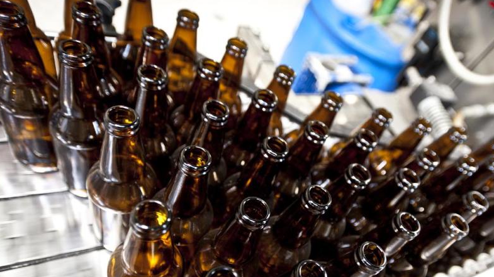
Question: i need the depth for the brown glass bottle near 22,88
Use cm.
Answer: approximately 49.1 cm

